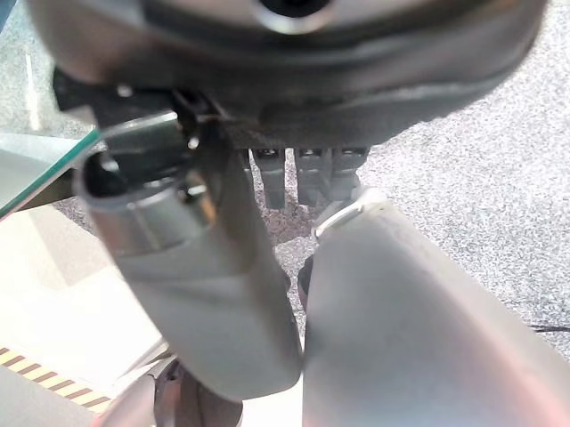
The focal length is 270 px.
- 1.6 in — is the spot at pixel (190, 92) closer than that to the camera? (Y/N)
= N
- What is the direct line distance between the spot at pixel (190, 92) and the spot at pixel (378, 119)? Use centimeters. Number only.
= 4.2
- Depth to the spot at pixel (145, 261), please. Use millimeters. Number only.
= 62
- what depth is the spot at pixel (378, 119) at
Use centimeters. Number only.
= 6.2
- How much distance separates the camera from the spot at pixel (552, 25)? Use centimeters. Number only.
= 41.1
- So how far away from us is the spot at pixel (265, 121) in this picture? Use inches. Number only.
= 2.5
